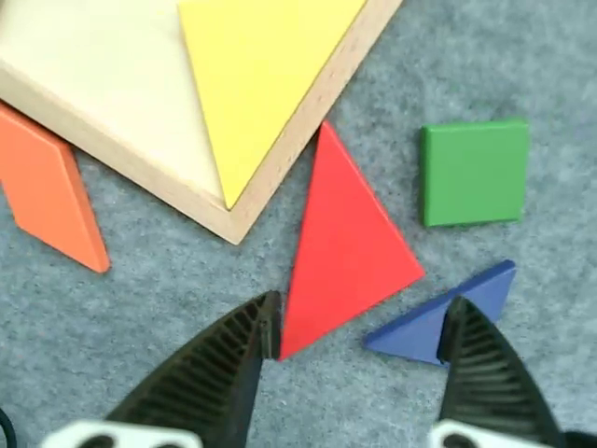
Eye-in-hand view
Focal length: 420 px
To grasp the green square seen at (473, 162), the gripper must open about 3.5 centimetres.
